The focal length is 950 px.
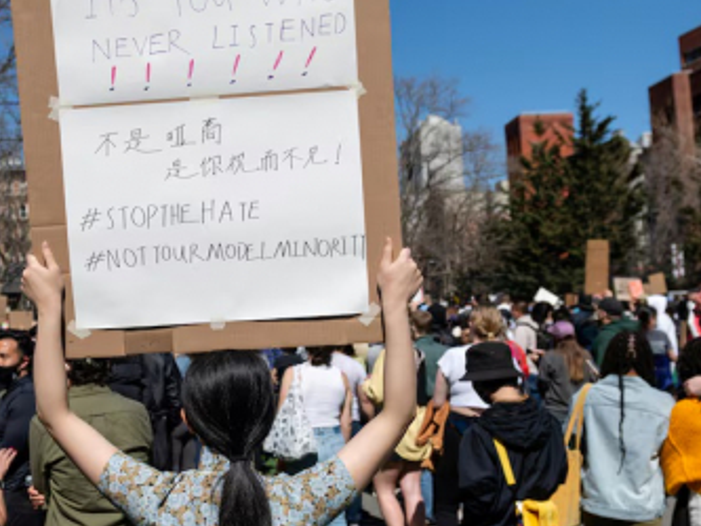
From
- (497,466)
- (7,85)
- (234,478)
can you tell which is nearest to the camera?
(234,478)

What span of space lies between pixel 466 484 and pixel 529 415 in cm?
47

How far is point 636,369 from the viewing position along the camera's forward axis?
5467 millimetres

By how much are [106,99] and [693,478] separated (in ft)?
13.3

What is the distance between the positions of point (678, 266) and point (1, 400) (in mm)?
50272

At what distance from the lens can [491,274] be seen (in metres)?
53.2

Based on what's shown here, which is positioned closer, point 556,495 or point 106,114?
point 106,114

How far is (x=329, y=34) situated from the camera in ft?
8.12

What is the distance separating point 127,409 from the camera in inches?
180

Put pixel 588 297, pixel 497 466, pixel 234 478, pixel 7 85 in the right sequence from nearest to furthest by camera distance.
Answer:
pixel 234 478
pixel 497 466
pixel 588 297
pixel 7 85

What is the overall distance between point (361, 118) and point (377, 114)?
0.04 m

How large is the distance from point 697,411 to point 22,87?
4191 millimetres

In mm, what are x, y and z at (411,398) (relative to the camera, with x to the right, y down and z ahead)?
(148, 342, 2472)

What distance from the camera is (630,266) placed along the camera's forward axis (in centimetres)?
5510

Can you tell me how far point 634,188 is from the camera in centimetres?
5351

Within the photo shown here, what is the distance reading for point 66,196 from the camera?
238cm

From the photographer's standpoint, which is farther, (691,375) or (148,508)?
(691,375)

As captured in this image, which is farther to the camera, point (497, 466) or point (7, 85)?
point (7, 85)

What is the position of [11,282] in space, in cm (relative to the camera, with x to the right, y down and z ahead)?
(-1005, 62, 2713)

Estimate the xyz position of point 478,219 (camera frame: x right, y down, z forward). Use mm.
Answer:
(7743, -2711, 60427)

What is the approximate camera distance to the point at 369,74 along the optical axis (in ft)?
8.14

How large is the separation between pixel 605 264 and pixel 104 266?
669 inches

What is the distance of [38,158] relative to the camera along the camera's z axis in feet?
7.71
